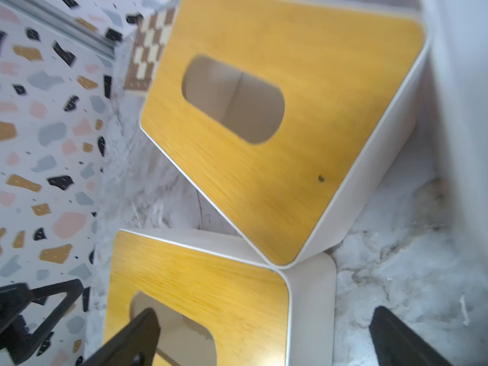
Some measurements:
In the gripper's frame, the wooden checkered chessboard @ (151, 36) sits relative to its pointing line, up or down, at 5.7 inches up.
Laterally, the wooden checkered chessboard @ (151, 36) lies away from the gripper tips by 7.5 inches left.
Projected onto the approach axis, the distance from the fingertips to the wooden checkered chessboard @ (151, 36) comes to 14.4 inches.
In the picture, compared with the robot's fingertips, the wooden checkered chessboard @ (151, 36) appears higher.
